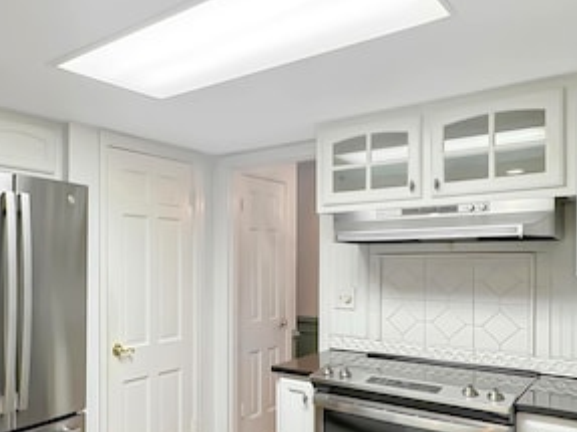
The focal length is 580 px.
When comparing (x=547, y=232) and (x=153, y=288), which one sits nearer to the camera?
(x=547, y=232)

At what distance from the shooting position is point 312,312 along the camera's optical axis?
4.94 meters

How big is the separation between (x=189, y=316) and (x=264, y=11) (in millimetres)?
2252

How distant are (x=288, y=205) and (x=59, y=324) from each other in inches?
97.0

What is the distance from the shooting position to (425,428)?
2.32 m

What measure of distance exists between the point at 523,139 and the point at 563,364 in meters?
0.97

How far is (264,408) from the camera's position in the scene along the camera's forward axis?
4337 millimetres

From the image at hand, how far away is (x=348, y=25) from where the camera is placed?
189cm

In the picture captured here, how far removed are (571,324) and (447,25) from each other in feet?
4.89

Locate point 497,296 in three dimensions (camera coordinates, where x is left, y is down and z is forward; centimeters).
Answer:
(-91, 38, 285)

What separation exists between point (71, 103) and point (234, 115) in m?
0.77

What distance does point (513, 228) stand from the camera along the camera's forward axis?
244cm

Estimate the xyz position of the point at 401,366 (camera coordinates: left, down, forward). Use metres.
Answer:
(-0.51, 0.73, 2.88)

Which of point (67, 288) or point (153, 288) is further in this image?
point (153, 288)

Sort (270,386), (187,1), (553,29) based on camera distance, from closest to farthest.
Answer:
(187,1), (553,29), (270,386)

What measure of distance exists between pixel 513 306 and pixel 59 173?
7.34 feet

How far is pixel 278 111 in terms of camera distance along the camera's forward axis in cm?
276

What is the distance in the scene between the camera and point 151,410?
3243 millimetres

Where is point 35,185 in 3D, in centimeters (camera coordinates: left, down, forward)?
(109, -13, 232)

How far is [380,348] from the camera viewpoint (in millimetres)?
3091

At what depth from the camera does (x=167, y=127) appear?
2.99 m

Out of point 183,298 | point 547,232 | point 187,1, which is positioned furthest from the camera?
point 183,298

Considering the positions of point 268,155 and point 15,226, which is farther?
point 268,155
